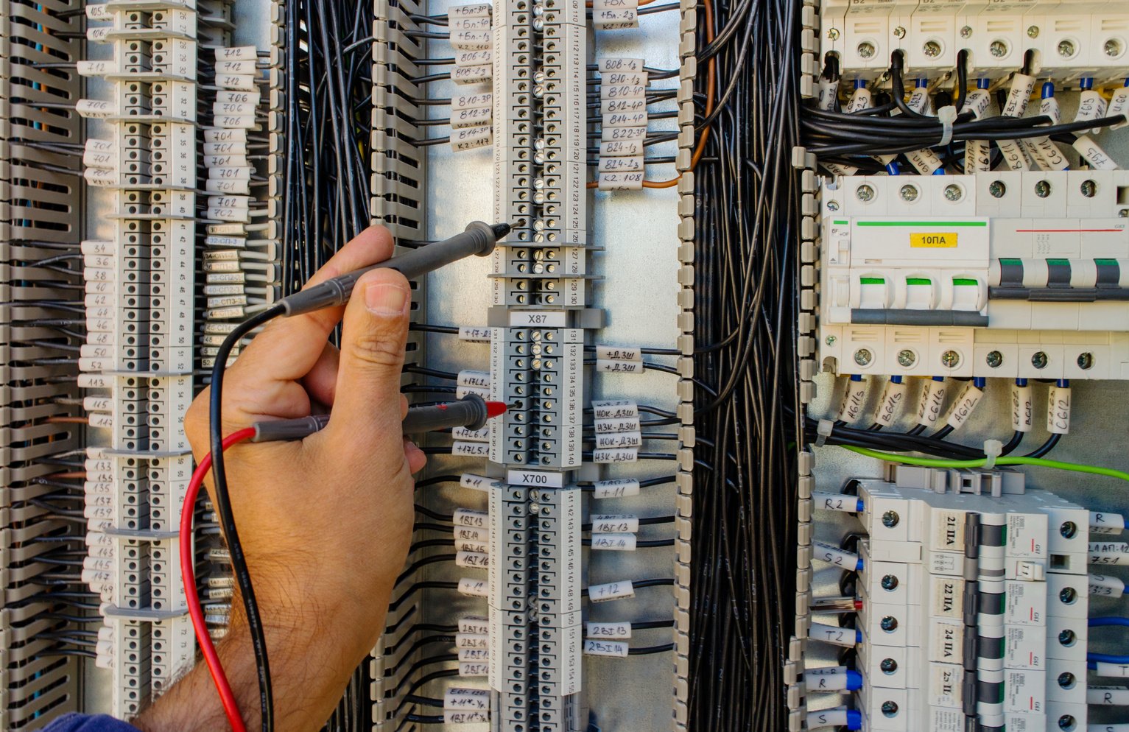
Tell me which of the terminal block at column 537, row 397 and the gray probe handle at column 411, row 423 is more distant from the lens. Of the terminal block at column 537, row 397 and the gray probe handle at column 411, row 423, the one with the larger depth is the terminal block.
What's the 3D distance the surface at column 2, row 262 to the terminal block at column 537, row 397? A straight line from the surface at column 2, row 262 to the terminal block at column 537, row 397 would be 28.1 cm long.
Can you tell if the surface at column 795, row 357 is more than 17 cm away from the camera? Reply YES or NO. YES
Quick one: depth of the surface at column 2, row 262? The depth of the surface at column 2, row 262 is 39.2 cm.
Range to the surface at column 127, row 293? The range from the camera to the surface at column 127, row 293 is 36.5 cm.
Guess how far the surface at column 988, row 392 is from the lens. In this image, the depth of the surface at column 988, row 392 is roughly 37.3 cm.
